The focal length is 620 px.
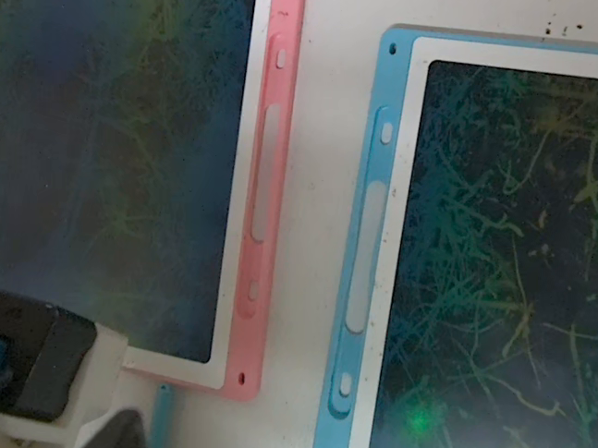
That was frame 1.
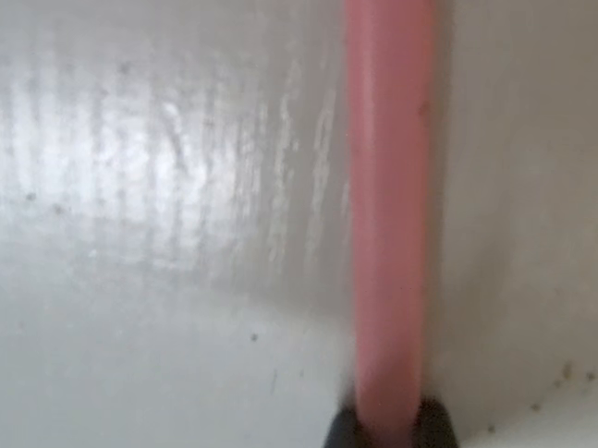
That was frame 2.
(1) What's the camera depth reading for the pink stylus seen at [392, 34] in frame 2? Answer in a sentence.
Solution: It's about 6.1 cm away.
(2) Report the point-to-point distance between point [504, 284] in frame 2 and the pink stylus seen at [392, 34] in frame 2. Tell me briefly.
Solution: roughly 3.7 cm
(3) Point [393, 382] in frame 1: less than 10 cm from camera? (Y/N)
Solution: N
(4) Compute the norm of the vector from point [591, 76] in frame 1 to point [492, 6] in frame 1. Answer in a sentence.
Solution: The distance is about 4.9 cm.
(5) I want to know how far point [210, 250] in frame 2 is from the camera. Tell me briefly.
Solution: Depth: 8.4 cm.
